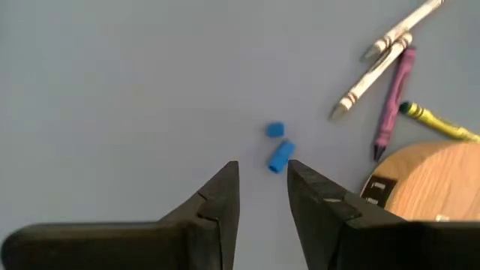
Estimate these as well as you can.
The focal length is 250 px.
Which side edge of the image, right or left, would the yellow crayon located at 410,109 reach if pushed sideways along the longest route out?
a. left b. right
a. left

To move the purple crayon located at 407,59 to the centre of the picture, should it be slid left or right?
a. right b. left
b. left

